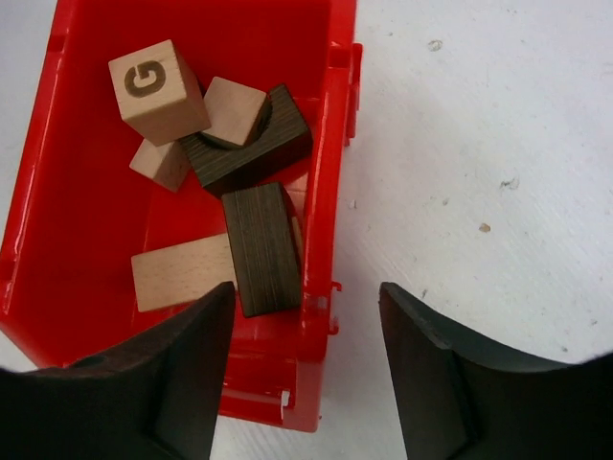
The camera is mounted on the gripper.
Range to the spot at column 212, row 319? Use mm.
Roughly 114 mm from the viewpoint.
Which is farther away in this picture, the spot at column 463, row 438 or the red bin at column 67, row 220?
The more distant is the red bin at column 67, row 220.
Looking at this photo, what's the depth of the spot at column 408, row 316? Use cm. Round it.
11 cm from the camera.
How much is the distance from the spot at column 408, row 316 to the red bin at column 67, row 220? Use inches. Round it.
6 in or so.
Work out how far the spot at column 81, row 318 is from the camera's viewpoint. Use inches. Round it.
The depth is 7 in.
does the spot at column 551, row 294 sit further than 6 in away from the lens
Yes
